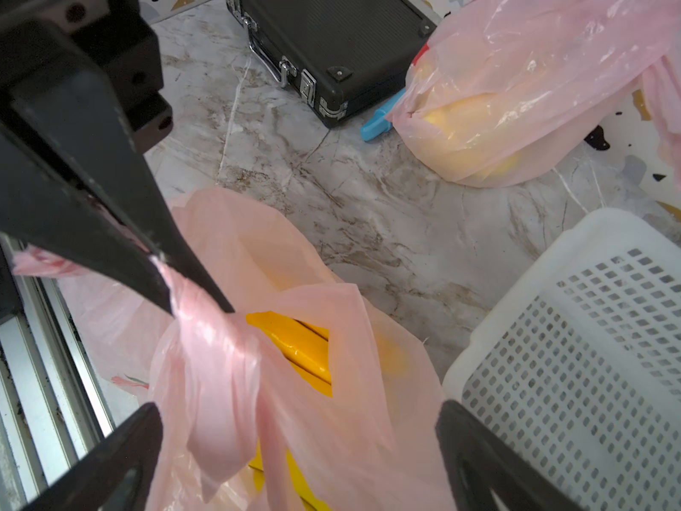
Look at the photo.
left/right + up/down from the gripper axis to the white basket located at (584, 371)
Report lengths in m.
Right 0.305 m, down 0.157 m.
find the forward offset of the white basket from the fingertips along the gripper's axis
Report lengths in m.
About 0.164 m.
